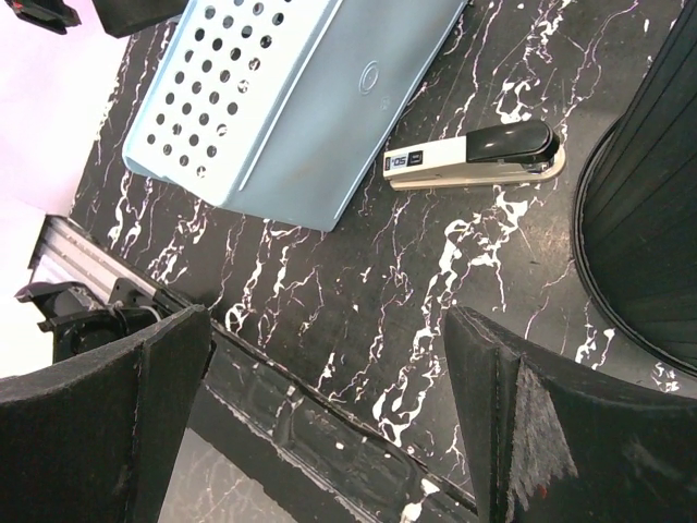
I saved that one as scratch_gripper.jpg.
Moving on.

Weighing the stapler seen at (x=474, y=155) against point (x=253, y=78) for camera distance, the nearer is point (x=253, y=78).
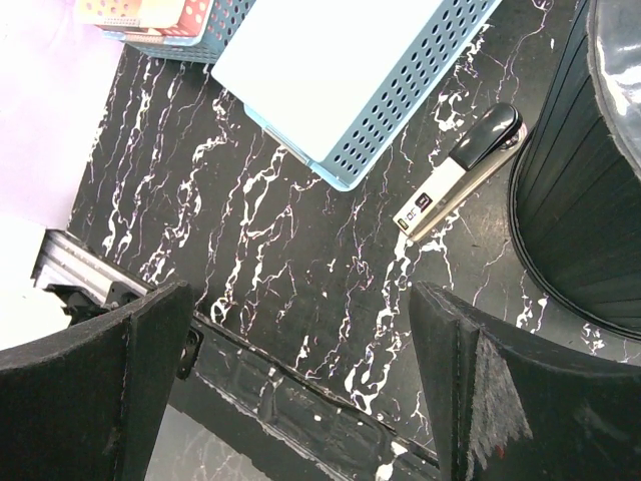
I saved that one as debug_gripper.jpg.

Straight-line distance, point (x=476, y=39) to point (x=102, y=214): 59.5 centimetres.
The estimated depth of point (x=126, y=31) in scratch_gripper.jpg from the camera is 29.1 centimetres.
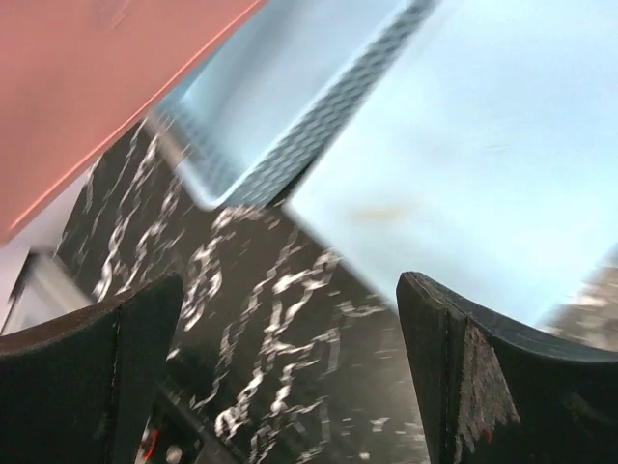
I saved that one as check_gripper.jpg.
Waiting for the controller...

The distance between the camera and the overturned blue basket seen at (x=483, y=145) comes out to 24.5 centimetres.
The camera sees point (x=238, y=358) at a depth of 41.2 centimetres.
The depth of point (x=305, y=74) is 39.8 centimetres.
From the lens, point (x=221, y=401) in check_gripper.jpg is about 41.8 centimetres away.
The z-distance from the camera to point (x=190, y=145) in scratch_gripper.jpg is 27.4 centimetres.
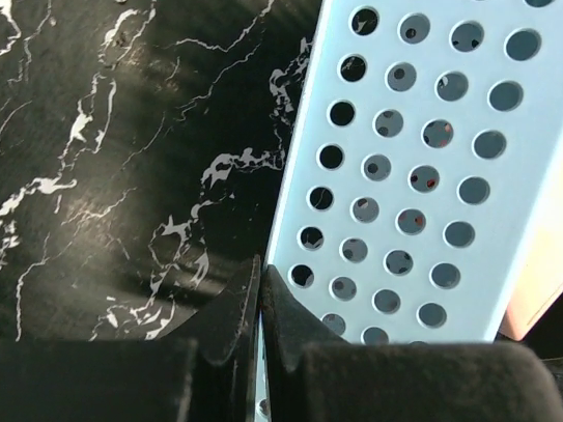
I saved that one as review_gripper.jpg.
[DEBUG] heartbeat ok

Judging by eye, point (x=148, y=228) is 26.8 centimetres from the camera.
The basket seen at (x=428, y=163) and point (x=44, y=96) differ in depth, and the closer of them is the basket seen at (x=428, y=163).
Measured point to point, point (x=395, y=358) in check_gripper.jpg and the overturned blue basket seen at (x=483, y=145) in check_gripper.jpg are 19.8 centimetres apart.
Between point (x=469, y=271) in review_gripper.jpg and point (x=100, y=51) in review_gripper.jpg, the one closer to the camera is point (x=469, y=271) in review_gripper.jpg.
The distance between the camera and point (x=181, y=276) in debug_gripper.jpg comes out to 55.3 centimetres.
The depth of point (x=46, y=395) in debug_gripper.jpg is 6.7 centimetres.
